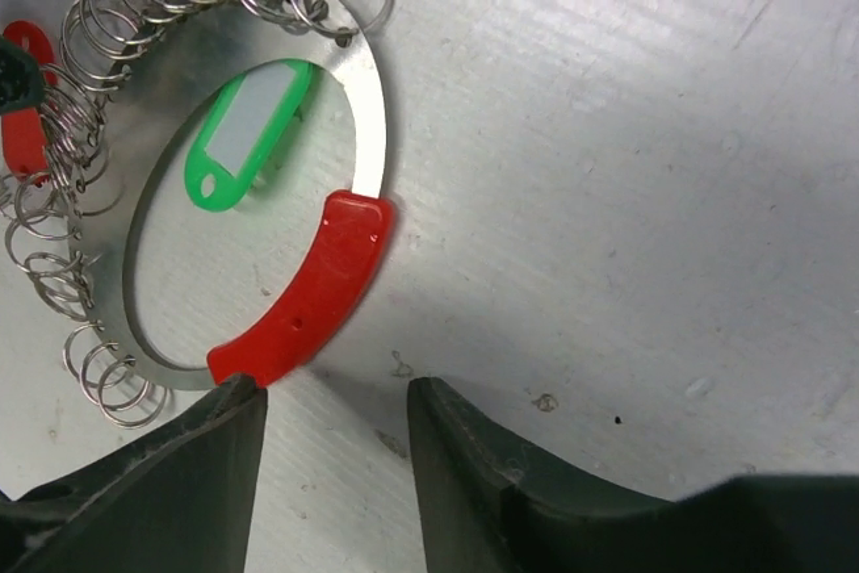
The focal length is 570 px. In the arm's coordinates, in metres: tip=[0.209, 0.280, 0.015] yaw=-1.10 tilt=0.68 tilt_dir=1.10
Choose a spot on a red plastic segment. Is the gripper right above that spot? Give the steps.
Red plastic segment: at (306, 316)
Where the gripper would land: (353, 367)
Error right in the picture ~ -0.010 m
Error up in the picture ~ 0.015 m
Picture right, in the arm's axes = (cos(yaw), sin(yaw)) = (cos(-1.10), sin(-1.10)) = (0.454, -0.891)
Picture up, in the arm's axes = (-sin(yaw), cos(yaw)) = (0.891, 0.454)
Move = error right * picture right + error up * picture up = -0.010 * (0.454, -0.891) + 0.015 * (0.891, 0.454) = (0.009, 0.016) m
Goal = tip + move = (0.209, 0.280) + (0.009, 0.016) = (0.218, 0.296) m
Distance to move = sqrt(0.009**2 + 0.016**2) = 0.018 m
Lined up (within 0.02 m)? 0.018 < 0.02, so yes
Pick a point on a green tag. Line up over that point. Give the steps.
Green tag: at (259, 99)
Where the gripper would land: (353, 367)
Error right in the picture ~ -0.024 m
Error up in the picture ~ 0.070 m
Picture right, in the arm's axes = (cos(yaw), sin(yaw)) = (cos(-1.10), sin(-1.10)) = (0.454, -0.891)
Picture up, in the arm's axes = (-sin(yaw), cos(yaw)) = (0.891, 0.454)
Move = error right * picture right + error up * picture up = -0.024 * (0.454, -0.891) + 0.070 * (0.891, 0.454) = (0.051, 0.053) m
Goal = tip + move = (0.209, 0.280) + (0.051, 0.053) = (0.260, 0.333) m
Distance to move = sqrt(0.051**2 + 0.053**2) = 0.074 m
Lined up already (within 0.02 m)? 0.074 >= 0.02, so no
